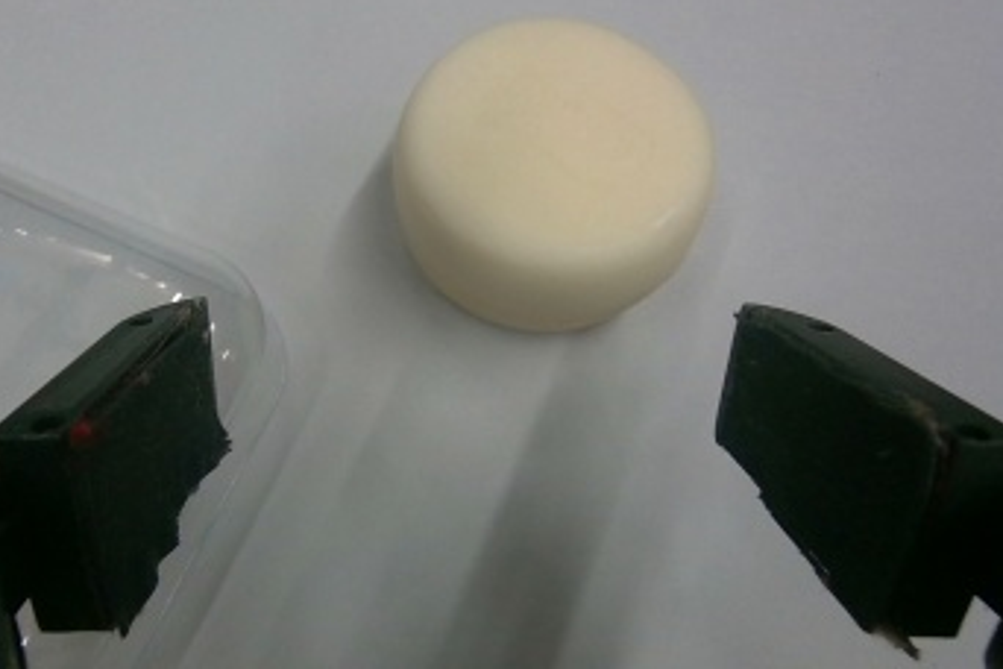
the cream round soap bar at pixel x=552, y=192 aperture needed:
2.4 inches.
